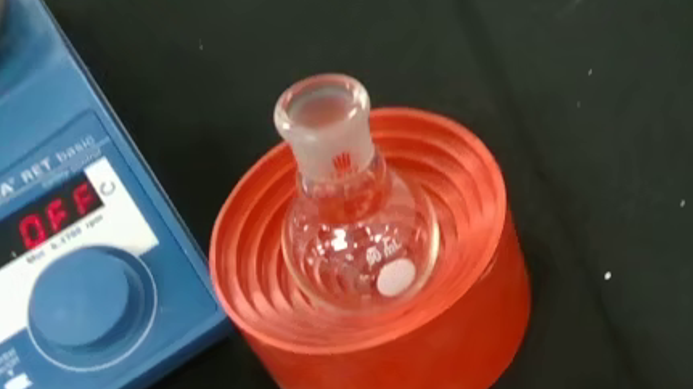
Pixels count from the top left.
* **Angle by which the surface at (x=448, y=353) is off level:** 87°
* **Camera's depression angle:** 49°
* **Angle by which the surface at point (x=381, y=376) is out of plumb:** 2°
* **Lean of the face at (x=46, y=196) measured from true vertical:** 70°
